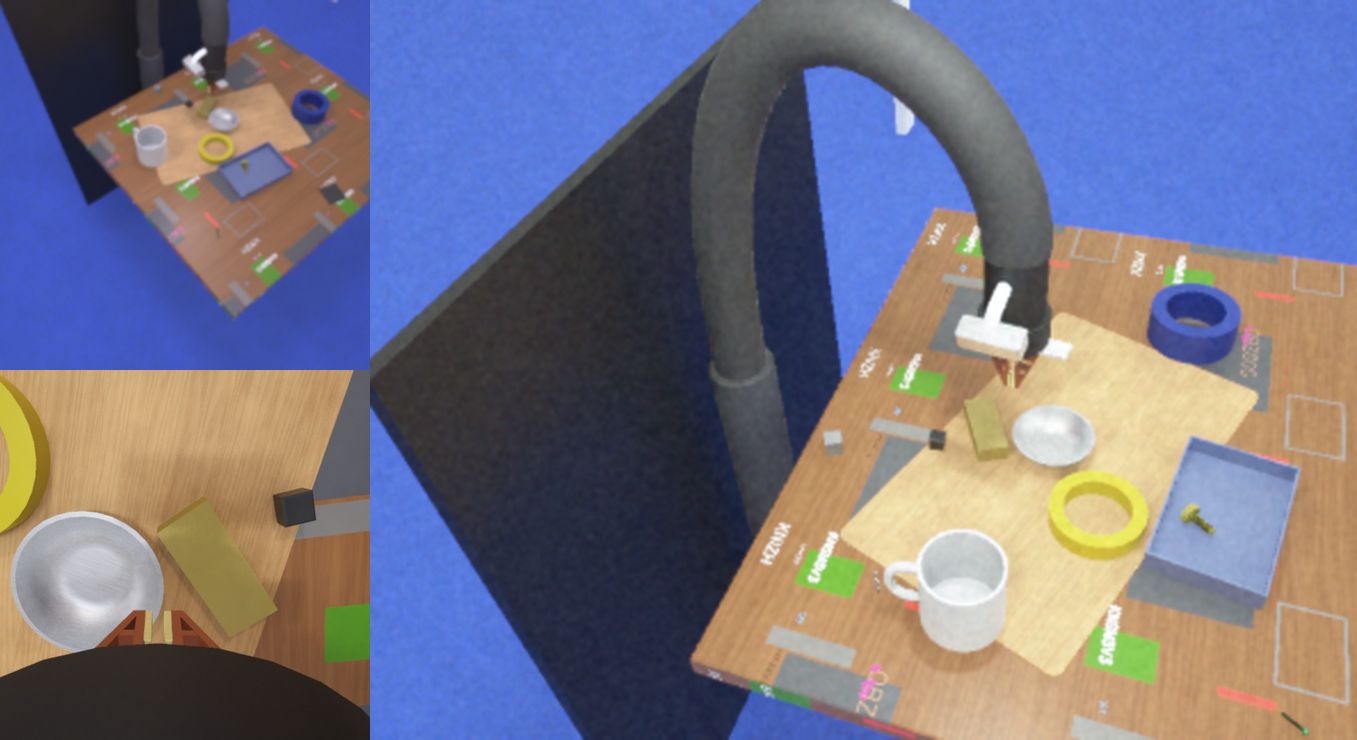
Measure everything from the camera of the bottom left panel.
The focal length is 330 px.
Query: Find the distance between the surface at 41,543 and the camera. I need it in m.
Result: approximately 0.202 m
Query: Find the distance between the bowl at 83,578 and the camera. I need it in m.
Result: approximately 0.224 m
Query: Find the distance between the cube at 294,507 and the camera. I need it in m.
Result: approximately 0.203 m
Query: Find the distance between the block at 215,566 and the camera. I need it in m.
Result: approximately 0.209 m
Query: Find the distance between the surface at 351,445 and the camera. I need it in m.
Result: approximately 0.214 m
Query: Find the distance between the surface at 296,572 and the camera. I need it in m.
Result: approximately 0.237 m
